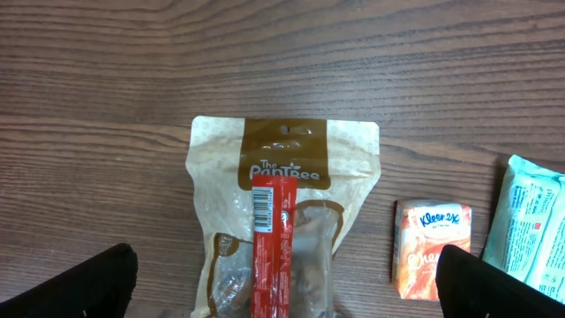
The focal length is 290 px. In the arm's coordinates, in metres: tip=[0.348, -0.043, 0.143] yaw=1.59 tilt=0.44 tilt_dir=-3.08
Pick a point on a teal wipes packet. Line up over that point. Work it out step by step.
Teal wipes packet: pixel (524, 250)
Spot straight below the gripper: (285, 203)
Error right in the image: about 0.185 m
Error up in the image: about -0.035 m
Image right, in the arm's axes = (cos(yaw), sin(yaw)) = (cos(1.59), sin(1.59)) = (-0.019, 1.000)
Image up, in the arm's axes = (-sin(yaw), cos(yaw)) = (-1.000, -0.019)
Move = error right * image right + error up * image up = 0.185 * (-0.019, 1.000) + (-0.035) * (-1.000, -0.019) = (0.031, 0.186) m
Target = tip + move = (0.348, -0.043) + (0.031, 0.186) = (0.379, 0.143) m
Distance to move = sqrt(0.031^2 + 0.186^2) = 0.189 m
Lined up before the move (within 0.02 m)? 0.189 >= 0.02, so no
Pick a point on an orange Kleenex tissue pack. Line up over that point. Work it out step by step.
Orange Kleenex tissue pack: pixel (433, 222)
Spot straight below the gripper: (285, 203)
Error right in the image: about 0.113 m
Error up in the image: about -0.014 m
Image right, in the arm's axes = (cos(yaw), sin(yaw)) = (cos(1.59), sin(1.59)) = (-0.019, 1.000)
Image up, in the arm's axes = (-sin(yaw), cos(yaw)) = (-1.000, -0.019)
Move = error right * image right + error up * image up = 0.113 * (-0.019, 1.000) + (-0.014) * (-1.000, -0.019) = (0.012, 0.113) m
Target = tip + move = (0.348, -0.043) + (0.012, 0.113) = (0.360, 0.070) m
Distance to move = sqrt(0.012^2 + 0.113^2) = 0.114 m
Lined up before the move (within 0.02 m)? 0.114 >= 0.02, so no
